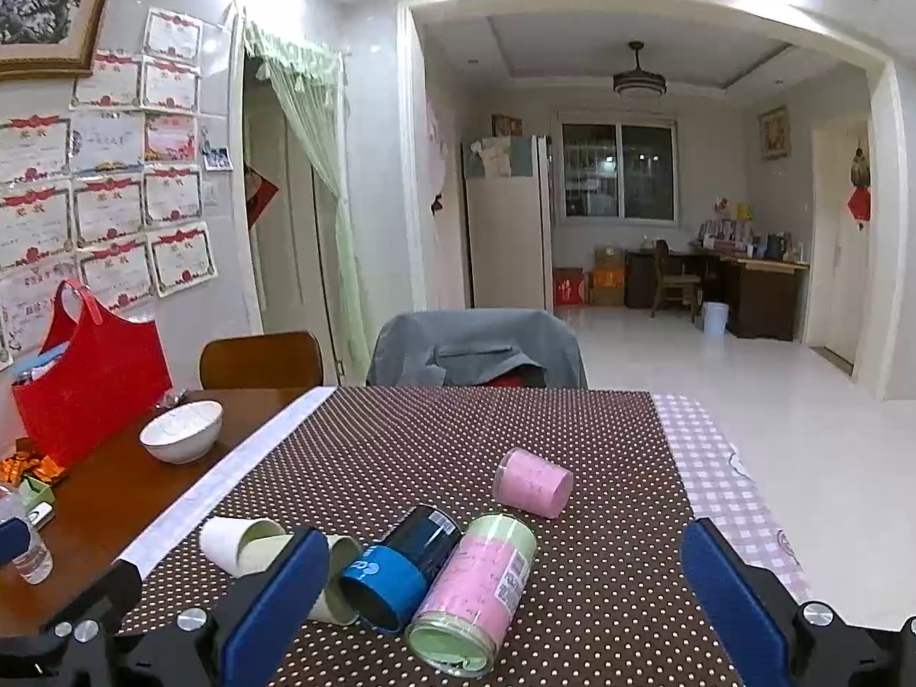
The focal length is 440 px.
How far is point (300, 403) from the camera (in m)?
0.773
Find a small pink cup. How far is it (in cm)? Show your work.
Position in the image: (532, 483)
Opposite edges: (497, 469), (567, 501)
Size in the image = √((567 - 497)² + (501 - 469)²) = 77 px
Physical size ≈ 8.1 cm
Distance = focal length · physical size / size in the image = 440 · 8.1 / 77 = 46.3 cm
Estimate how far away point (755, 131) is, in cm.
350.6
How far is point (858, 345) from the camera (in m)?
2.712
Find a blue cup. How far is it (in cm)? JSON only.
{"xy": [398, 567], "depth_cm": 32.1}
